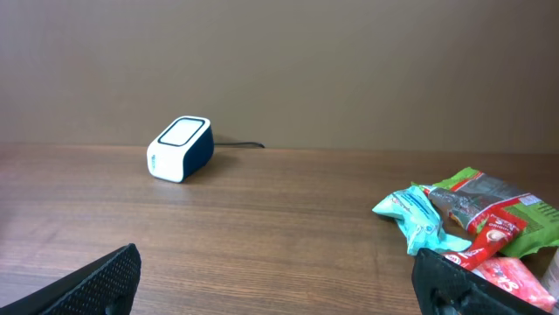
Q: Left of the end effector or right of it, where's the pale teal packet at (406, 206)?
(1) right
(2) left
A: (1)
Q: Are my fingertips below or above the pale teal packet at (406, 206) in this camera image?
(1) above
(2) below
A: (2)
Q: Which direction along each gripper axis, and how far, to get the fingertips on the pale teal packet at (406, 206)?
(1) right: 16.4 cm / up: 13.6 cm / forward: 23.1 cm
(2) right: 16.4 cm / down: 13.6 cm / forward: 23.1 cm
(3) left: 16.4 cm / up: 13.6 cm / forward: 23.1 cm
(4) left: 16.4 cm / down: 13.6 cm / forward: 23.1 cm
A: (2)
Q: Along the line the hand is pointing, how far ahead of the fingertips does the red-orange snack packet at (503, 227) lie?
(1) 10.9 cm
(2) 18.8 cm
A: (2)
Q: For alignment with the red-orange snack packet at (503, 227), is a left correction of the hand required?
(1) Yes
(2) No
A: (2)
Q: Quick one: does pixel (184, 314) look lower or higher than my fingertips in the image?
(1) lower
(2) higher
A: (1)
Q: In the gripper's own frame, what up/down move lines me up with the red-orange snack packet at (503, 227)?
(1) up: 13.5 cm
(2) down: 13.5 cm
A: (2)
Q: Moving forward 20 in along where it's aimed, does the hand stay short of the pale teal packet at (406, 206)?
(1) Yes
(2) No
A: (2)
